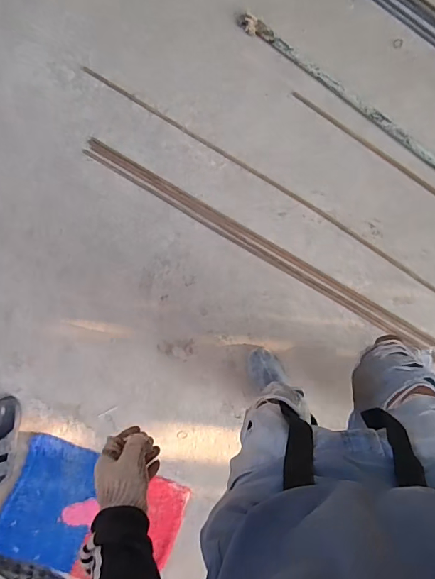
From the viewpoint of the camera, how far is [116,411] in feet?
5.080

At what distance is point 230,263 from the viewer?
1464 mm

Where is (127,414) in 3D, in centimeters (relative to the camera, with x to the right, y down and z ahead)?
(-32.0, 45.0, 153.9)

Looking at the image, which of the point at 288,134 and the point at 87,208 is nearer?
the point at 288,134

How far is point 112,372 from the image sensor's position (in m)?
1.563

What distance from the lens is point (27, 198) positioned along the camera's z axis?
1656 millimetres

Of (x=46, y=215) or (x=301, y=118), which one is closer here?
(x=301, y=118)

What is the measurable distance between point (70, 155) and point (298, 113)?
0.814 meters

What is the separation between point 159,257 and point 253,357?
0.475m

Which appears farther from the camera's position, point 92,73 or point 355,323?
point 92,73

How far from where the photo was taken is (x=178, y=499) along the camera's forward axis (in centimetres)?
149.0

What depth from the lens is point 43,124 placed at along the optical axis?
64.25 inches

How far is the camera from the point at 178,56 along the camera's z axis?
1513 millimetres

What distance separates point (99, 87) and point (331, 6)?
0.826m

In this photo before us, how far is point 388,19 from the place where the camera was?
1.411m

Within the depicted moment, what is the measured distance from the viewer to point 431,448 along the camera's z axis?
0.511 m

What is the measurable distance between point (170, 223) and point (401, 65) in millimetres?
921

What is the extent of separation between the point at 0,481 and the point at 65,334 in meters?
0.576

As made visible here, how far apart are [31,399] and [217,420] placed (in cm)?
69.9

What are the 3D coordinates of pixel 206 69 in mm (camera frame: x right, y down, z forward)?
(-32, -733, 1494)

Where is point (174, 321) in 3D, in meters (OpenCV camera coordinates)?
(-0.147, 0.113, 1.504)
